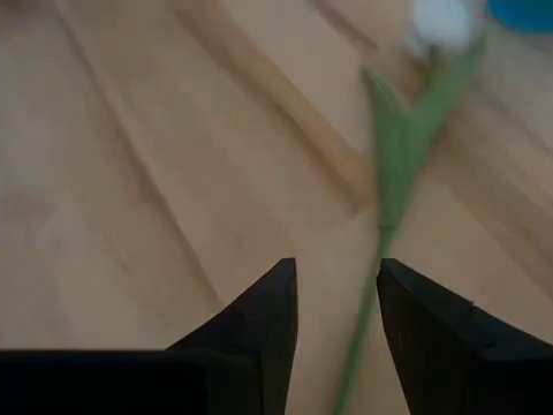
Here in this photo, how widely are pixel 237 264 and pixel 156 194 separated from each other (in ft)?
0.20

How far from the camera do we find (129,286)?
0.18m

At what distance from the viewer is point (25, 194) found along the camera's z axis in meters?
0.22

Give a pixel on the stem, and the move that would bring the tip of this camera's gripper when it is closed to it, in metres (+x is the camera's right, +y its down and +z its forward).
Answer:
(366,310), offset (0.018, 0.024, 0.044)

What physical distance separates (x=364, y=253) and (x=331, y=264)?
0.051 ft

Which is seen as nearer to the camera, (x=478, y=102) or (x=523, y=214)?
(x=523, y=214)

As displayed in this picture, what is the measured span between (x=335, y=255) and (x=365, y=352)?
0.04m

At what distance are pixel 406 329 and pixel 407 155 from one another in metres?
0.12

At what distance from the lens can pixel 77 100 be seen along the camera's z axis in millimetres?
242

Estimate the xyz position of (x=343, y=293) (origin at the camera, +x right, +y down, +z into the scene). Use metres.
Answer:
(0.029, 0.037, 0.157)

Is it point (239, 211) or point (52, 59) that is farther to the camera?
point (52, 59)

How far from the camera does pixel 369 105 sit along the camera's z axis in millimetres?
195

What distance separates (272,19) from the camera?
0.780 feet

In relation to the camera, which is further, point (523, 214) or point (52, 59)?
point (52, 59)

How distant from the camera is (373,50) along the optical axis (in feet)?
0.69

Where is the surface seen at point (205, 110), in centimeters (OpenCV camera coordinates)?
(-4.0, -5.5, 21.7)

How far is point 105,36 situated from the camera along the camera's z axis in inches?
10.38

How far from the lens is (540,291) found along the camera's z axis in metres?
0.14
